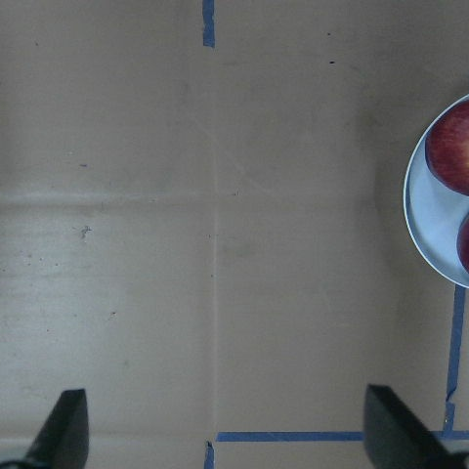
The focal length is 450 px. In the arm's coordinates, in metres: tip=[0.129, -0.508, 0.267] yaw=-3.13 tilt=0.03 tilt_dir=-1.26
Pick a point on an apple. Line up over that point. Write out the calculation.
Apple: pixel (462, 144)
Where the gripper would land: (207, 274)
Gap right in the image ≈ 0.193 m
Gap up in the image ≈ 0.108 m
Image right, in the arm's axes = (cos(yaw), sin(yaw)) = (cos(-3.13), sin(-3.13)) = (-1.000, -0.012)
Image up, in the arm's axes = (-sin(yaw), cos(yaw)) = (0.012, -1.000)
Move = gap right × image right + gap up × image up = 0.193 × (-1.000, -0.012) + 0.108 × (0.012, -1.000) = (-0.192, -0.110) m
Goal = tip + move = (0.129, -0.508) + (-0.192, -0.110) = (-0.063, -0.618) m
Length of the move = √((-0.192)² + (-0.110)²) = 0.221 m
Lined up before moving (within 0.02 m)? 0.221 ≥ 0.02, so no
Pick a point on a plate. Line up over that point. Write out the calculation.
Plate: pixel (436, 210)
Where the gripper would land: (207, 274)
Gap right in the image ≈ 0.207 m
Gap up in the image ≈ 0.056 m
Image right, in the arm's axes = (cos(yaw), sin(yaw)) = (cos(-3.13), sin(-3.13)) = (-1.000, -0.012)
Image up, in the arm's axes = (-sin(yaw), cos(yaw)) = (0.012, -1.000)
Move = gap right × image right + gap up × image up = 0.207 × (-1.000, -0.012) + 0.056 × (0.012, -1.000) = (-0.206, -0.058) m
Goal = tip + move = (0.129, -0.508) + (-0.206, -0.058) = (-0.077, -0.566) m
Length of the move = √((-0.206)² + (-0.058)²) = 0.214 m
Lined up before moving (within 0.02 m)? 0.214 ≥ 0.02, so no
